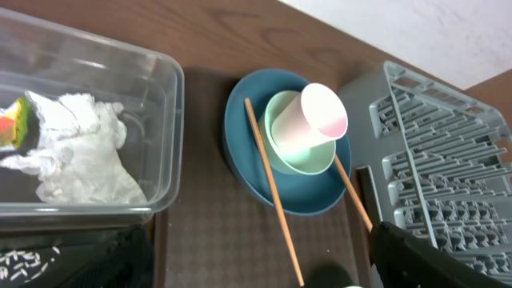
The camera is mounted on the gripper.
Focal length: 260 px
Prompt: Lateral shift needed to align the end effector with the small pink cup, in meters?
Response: It comes to 0.06m to the right.

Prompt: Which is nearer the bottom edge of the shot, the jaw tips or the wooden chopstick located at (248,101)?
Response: The jaw tips are closer to the bottom edge than the wooden chopstick located at (248,101).

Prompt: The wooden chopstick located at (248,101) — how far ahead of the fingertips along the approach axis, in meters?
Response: Roughly 0.27m.

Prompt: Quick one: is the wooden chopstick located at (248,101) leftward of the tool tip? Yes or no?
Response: yes

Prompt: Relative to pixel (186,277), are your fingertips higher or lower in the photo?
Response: In the photo, the fingertips appear higher than pixel (186,277).

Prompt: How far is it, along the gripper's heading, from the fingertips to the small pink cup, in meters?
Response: Close to 0.21m.

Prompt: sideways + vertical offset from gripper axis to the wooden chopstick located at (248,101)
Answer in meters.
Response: The gripper should go 0.01m to the left and 0.03m down.

